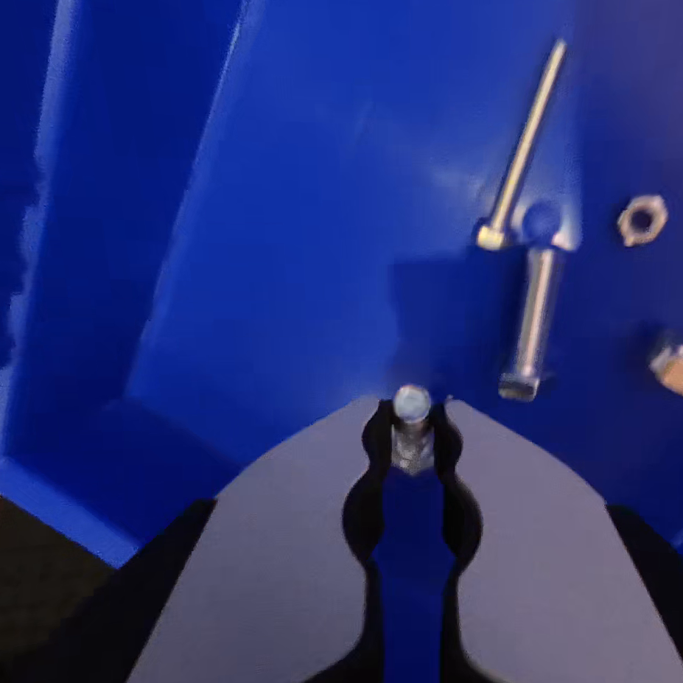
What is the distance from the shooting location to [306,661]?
0.064 metres

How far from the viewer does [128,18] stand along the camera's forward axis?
0.145 m

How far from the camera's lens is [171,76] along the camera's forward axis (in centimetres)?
16.3

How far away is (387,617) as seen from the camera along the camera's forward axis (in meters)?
0.196

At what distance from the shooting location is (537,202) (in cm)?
15.3

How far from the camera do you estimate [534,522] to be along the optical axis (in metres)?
0.084

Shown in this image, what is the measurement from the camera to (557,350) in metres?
0.161

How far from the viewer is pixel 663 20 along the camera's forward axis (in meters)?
0.134

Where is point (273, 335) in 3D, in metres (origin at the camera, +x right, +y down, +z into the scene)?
(-0.019, 0.001, 0.196)

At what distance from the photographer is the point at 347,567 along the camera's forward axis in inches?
3.06
